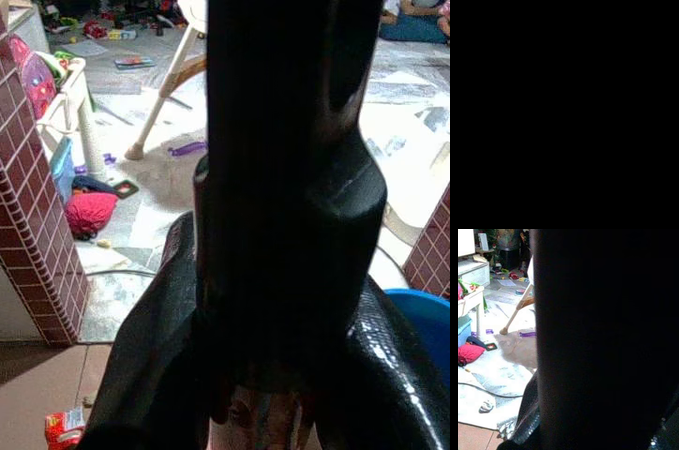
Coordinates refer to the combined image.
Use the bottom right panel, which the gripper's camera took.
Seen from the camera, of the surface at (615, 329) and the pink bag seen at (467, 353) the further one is the pink bag seen at (467, 353).
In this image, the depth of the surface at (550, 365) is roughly 0.064 metres.
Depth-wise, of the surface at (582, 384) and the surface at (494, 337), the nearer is the surface at (582, 384).
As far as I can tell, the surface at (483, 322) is 1.288 metres from the camera.
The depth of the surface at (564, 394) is 0.065 metres.
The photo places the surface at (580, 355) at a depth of 0.058 metres.
